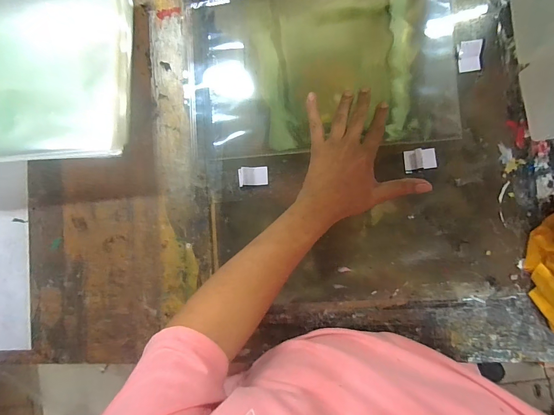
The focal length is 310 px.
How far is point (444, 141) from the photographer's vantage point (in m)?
0.409

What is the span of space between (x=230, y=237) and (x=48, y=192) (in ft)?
1.025

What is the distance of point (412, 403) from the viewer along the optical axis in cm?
23.8

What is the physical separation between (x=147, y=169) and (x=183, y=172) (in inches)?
2.35

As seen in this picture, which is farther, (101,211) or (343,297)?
(101,211)

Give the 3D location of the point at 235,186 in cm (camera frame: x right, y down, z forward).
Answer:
(-6.2, -3.1, 45.1)

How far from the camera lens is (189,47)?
0.470 m

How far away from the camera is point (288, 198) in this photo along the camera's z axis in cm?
45.3

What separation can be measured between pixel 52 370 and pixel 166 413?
1620 millimetres

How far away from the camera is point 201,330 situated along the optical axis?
32.3 centimetres

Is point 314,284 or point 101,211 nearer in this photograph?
point 101,211

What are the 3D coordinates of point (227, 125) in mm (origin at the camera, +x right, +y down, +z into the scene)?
(-76, -125, 465)

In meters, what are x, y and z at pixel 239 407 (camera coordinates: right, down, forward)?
(-0.030, 0.163, 0.249)

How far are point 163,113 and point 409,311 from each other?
17.91 inches

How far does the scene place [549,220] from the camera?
377 mm

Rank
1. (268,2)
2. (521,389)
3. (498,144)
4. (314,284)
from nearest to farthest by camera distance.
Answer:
(498,144)
(268,2)
(314,284)
(521,389)

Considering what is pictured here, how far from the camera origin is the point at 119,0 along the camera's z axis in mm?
424

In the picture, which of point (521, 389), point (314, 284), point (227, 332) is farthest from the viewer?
point (521, 389)

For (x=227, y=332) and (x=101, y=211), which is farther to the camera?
(x=101, y=211)

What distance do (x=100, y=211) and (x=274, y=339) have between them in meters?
0.332

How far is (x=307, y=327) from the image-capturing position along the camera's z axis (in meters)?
0.424

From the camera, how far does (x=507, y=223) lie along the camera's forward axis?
396 millimetres

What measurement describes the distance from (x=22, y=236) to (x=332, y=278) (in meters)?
0.529
